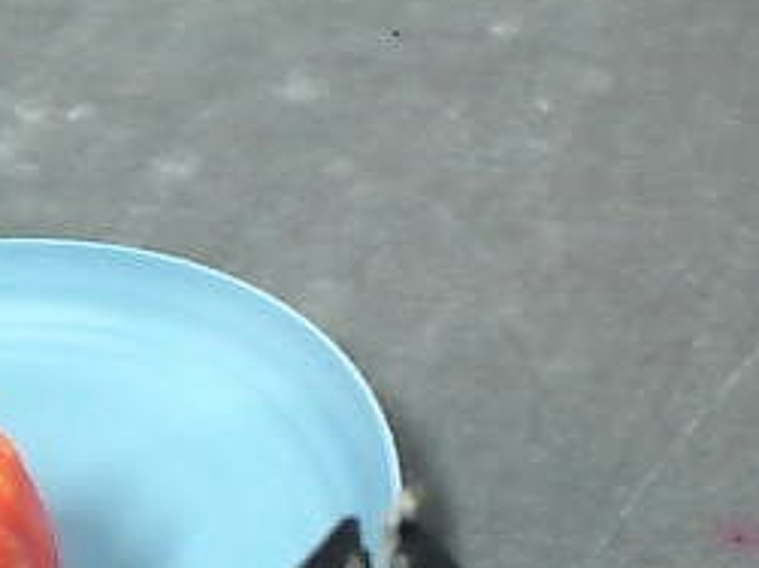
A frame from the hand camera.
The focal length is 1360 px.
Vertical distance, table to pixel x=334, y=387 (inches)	0.8
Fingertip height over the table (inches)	4.5
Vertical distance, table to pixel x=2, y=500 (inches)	2.0
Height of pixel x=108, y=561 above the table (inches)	0.0
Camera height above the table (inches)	8.3
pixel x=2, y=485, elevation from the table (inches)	2.0
